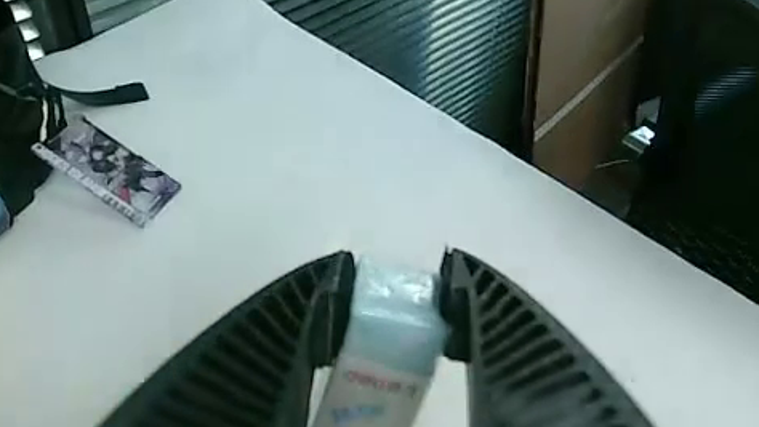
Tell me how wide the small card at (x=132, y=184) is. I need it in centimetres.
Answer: Approximately 5 centimetres.
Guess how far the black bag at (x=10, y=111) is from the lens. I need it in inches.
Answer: Approximately 20 inches.
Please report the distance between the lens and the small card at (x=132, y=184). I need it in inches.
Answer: Approximately 22 inches.
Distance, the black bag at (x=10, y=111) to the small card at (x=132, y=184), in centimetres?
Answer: Approximately 10 centimetres.
